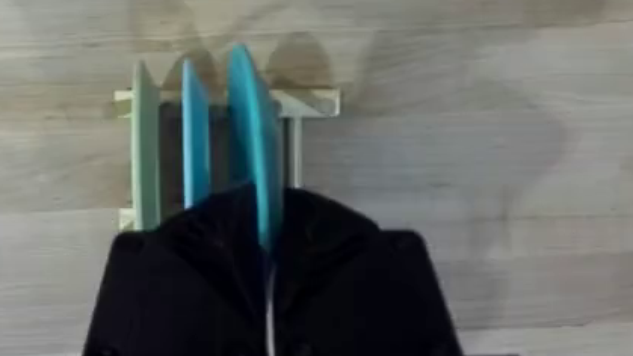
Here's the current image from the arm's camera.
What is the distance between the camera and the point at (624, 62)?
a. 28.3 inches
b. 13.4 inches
b

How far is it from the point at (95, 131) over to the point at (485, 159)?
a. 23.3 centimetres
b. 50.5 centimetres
a

